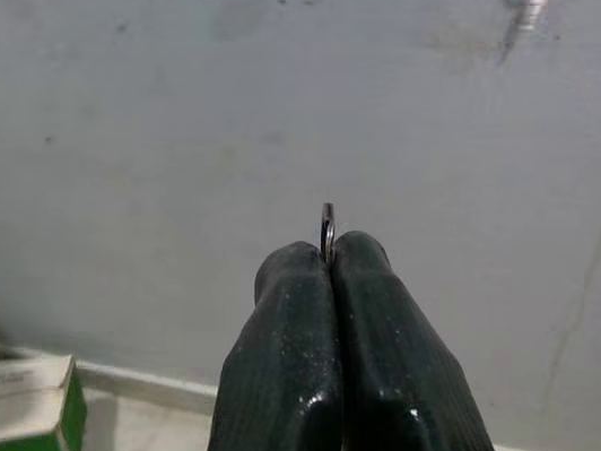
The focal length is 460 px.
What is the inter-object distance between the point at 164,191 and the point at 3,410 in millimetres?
518

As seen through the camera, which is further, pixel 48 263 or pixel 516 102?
pixel 48 263

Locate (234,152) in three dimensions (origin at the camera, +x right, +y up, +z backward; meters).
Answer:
(-0.103, 0.114, -0.714)

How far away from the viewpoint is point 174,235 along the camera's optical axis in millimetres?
812

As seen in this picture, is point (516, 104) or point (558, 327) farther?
point (558, 327)

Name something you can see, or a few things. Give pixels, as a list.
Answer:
- thin metal key ring (327, 231)

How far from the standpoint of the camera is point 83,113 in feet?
2.583

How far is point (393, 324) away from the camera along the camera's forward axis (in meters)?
0.064

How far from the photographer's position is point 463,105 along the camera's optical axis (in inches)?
22.86

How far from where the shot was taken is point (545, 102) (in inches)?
21.84

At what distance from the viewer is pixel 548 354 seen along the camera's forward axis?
2.405 ft

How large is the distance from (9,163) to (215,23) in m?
0.505

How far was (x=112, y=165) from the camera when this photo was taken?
0.800m

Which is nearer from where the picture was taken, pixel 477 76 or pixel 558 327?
pixel 477 76

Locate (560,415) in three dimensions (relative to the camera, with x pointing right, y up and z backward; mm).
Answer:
(452, -330, -792)

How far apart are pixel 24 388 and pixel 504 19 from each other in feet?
3.313

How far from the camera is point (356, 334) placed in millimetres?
65

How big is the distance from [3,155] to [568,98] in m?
0.911
